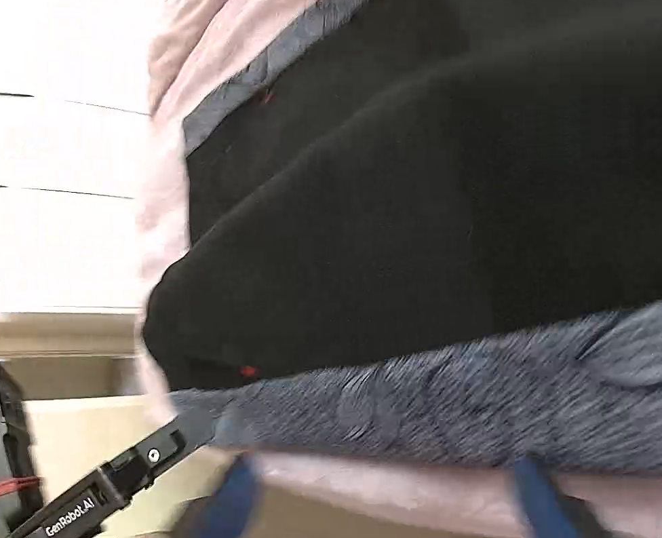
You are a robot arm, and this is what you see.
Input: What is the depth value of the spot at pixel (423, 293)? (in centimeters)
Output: 15.3 cm
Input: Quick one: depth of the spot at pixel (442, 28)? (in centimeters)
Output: 19.5 cm
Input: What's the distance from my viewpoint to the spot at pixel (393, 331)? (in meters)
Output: 0.165 m
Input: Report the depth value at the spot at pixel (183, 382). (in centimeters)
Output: 32.6 cm
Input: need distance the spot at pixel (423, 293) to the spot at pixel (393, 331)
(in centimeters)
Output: 2.2 cm
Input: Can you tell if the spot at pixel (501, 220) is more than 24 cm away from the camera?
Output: no
